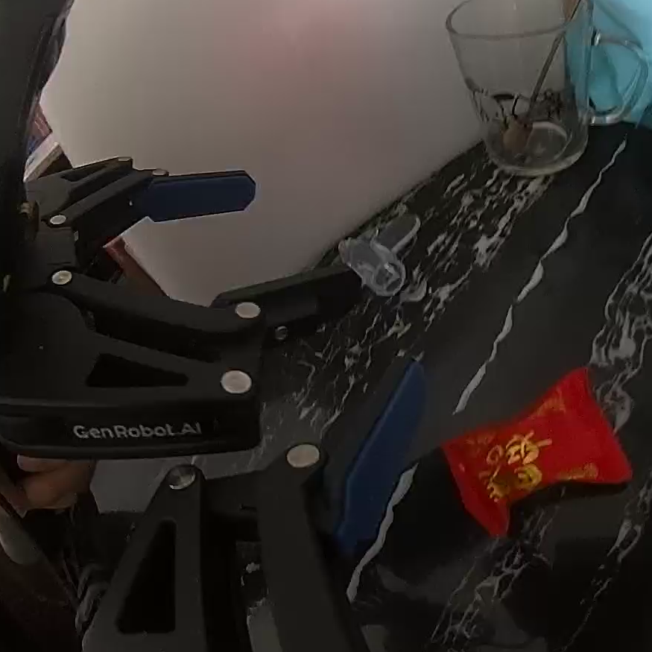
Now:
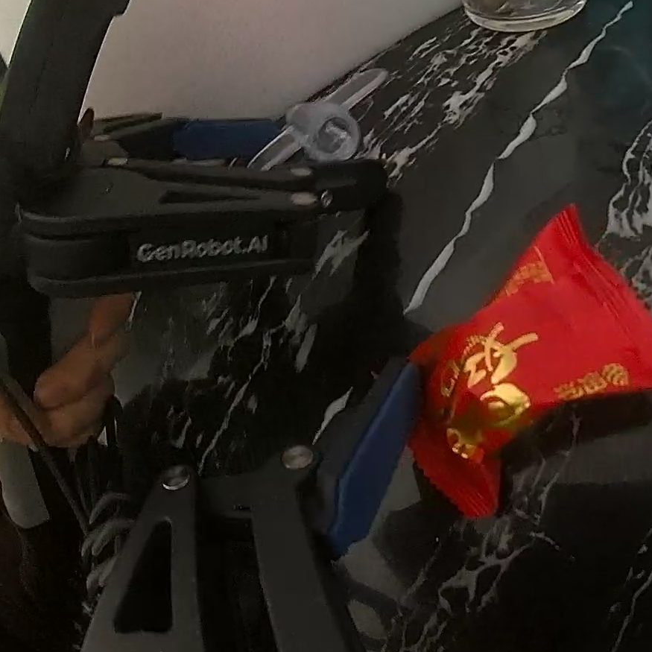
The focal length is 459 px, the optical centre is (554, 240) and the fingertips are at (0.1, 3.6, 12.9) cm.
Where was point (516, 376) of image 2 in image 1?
[537, 462]
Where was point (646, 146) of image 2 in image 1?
[623, 292]
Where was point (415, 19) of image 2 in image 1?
[446, 155]
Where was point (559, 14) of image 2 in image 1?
[564, 159]
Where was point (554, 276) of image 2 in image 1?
[566, 408]
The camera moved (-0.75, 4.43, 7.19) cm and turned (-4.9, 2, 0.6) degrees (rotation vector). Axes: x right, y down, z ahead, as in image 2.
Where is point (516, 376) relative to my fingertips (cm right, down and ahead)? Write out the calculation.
Same point in image 1: (537, 462)
Lens distortion: too large to triangulate
Depth by eye ~ 9.7 cm
Right of the camera = (x - centre x) * depth / focal length = (516 - 554) * 9.7 / 459 = -0.8 cm
Down from the camera = (y - centre y) * depth / focal length = (376 - 240) * 9.7 / 459 = 2.9 cm
Offset = (right, down, depth) - fingertips = (-0.8, 2.9, 9.7) - (0.1, 3.6, 12.9) = (-0.9, -0.7, -3.2) cm
If I closed now, would that point be between the fingertips? maybe
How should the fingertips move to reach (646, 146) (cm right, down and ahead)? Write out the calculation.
Same point in image 1: (623, 292)
Lens distortion: small
Without the rotation = (623, 292) rotated by (4.9, -2, -0.6) degrees = (607, 252)
Parallax in y = 252 - 146 = 106 px
Pixels from centre = 252 - 240 = 12 px
Depth = (focal length * move down - pixels from centre * move ahead) / parallax = (459 * 4.43 - 12 * 7.19) / 106 = (2033.37 - 86.28) / 106 = 1947.09 / 106 = 18.4 cm
Right of the camera = (x - centre x) * depth / focal length = (646 - 554) * 18.4 / 459 = 3.7 cm
Down from the camera = (y - centre y) * depth / focal length = (146 - 240) * 18.4 / 459 = -3.8 cm
Offset = (right, down, depth) - fingertips = (3.7, -3.8, 18.4) - (0.1, 3.6, 12.9) = (3.6, -7.4, 5.5) cm
If I closed now, would that point be between the fingertips? no
